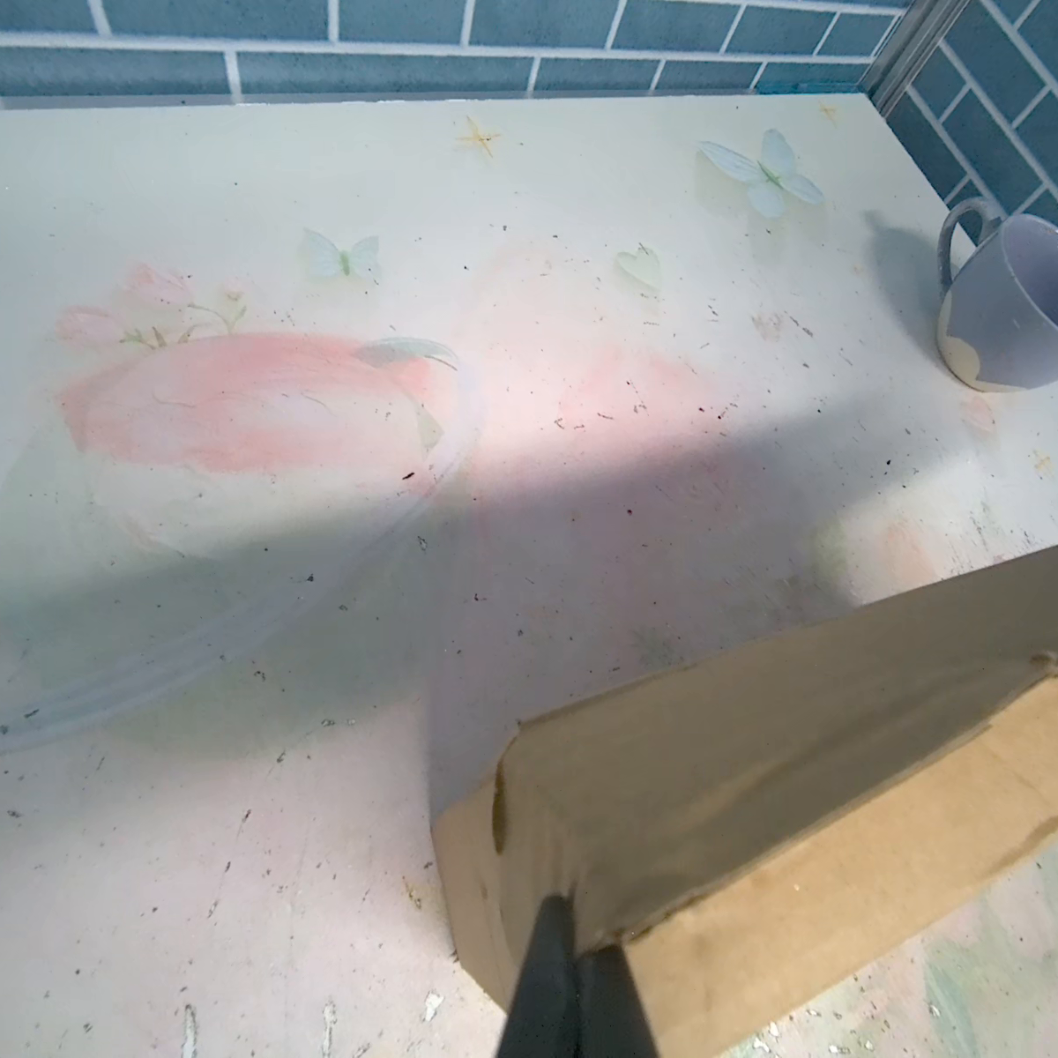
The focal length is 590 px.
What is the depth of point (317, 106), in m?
0.373
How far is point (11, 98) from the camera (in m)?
0.332
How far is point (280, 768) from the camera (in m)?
0.243
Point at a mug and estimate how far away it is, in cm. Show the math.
Pixel: (1029, 317)
Opposite edges: (1029, 388), (1033, 216)
Size in the image = √((1033 − 1029)² + (388 − 216)²) = 172 px
Actual size ≈ 12.4 cm
Distance from the camera = focal length × actual size ÷ size in the image = 590 × 12.4 ÷ 172 = 42.5 cm
